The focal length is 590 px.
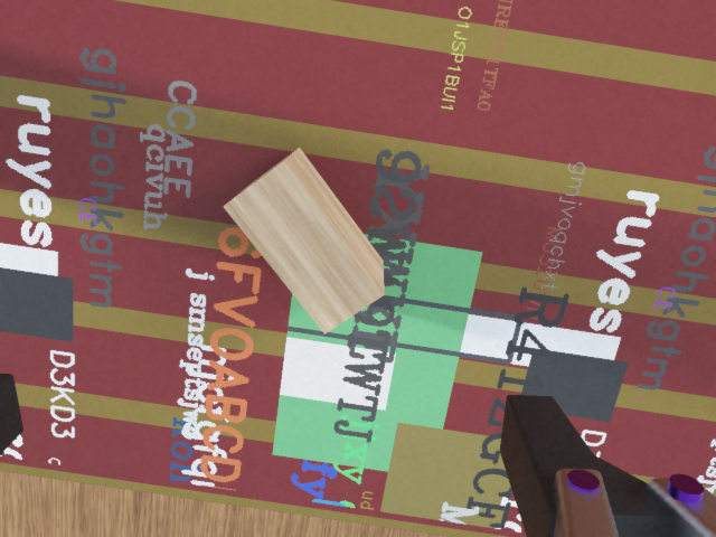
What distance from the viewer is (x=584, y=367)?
0.27 meters

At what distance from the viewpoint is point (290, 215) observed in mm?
207

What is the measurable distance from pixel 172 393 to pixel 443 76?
18.8cm

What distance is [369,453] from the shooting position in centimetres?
28.6

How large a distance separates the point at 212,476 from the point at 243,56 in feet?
0.65

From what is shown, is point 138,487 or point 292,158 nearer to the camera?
point 292,158

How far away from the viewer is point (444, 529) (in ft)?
0.98

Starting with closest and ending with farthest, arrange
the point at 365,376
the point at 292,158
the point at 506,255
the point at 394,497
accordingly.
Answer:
the point at 292,158 → the point at 506,255 → the point at 365,376 → the point at 394,497

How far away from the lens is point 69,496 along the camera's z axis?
1309 mm

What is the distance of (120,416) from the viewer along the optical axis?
0.28m

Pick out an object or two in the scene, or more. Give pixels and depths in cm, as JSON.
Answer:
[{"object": "block", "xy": [310, 241], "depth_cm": 21.0}]

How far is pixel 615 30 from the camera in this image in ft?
0.74

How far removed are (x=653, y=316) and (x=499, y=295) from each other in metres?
0.07

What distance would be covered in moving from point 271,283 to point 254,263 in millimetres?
12

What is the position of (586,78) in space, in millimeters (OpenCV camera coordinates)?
(90, -74, 230)

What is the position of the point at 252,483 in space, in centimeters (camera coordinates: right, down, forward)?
(-5.3, 10.8, 29.4)

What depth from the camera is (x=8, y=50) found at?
0.767ft

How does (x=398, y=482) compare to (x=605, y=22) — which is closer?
(x=605, y=22)
